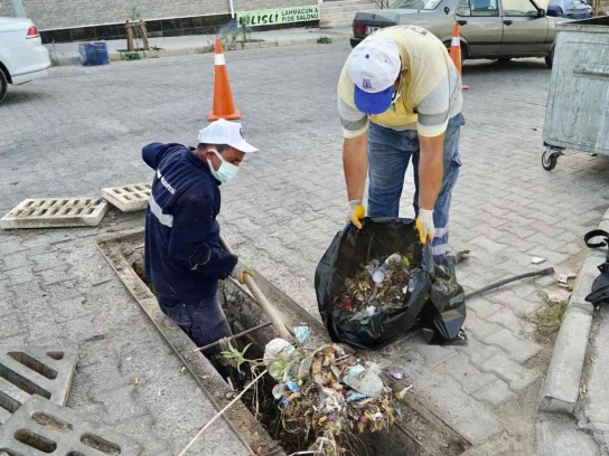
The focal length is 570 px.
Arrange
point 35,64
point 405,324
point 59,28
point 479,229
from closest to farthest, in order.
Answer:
point 405,324, point 479,229, point 35,64, point 59,28

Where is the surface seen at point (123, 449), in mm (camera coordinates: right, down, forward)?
(-705, 868, 2233)

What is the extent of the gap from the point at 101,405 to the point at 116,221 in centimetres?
220

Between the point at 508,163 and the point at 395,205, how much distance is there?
9.19ft

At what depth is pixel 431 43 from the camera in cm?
272

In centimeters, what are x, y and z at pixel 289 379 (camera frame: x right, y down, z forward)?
(-7, 67, 252)

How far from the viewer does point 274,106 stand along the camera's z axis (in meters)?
8.11

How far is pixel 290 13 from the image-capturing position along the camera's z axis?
17.4 m

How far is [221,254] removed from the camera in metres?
2.83

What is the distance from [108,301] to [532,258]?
277 cm

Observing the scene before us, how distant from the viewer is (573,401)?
8.07 ft

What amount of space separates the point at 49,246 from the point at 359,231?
2427mm

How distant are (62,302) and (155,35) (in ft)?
45.6

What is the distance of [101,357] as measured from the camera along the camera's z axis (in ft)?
9.67

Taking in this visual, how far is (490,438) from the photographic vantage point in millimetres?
2405

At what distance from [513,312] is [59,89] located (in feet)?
28.4

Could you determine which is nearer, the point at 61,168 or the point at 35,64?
the point at 61,168

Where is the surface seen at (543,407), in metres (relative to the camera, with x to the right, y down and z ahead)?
(1.07, 0.80, 2.51)

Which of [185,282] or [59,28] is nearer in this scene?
[185,282]

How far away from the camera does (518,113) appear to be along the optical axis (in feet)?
24.9

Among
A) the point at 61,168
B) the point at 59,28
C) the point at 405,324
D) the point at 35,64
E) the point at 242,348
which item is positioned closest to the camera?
the point at 405,324

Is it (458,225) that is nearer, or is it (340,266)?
(340,266)

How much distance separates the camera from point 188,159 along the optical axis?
9.05ft
